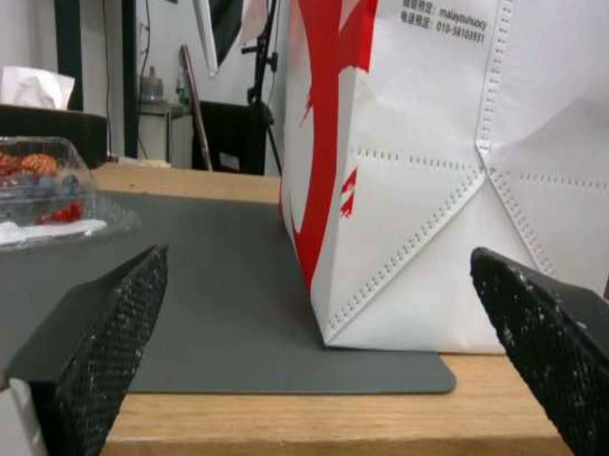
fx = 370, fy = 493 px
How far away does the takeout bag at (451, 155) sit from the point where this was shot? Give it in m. About 0.220 m
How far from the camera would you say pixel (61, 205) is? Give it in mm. About 403 mm
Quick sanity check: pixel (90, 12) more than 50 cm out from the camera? Yes
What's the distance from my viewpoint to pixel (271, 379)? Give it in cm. About 19.7 cm
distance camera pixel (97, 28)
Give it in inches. About 44.3 in
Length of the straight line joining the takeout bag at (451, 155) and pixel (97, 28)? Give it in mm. About 1252 mm
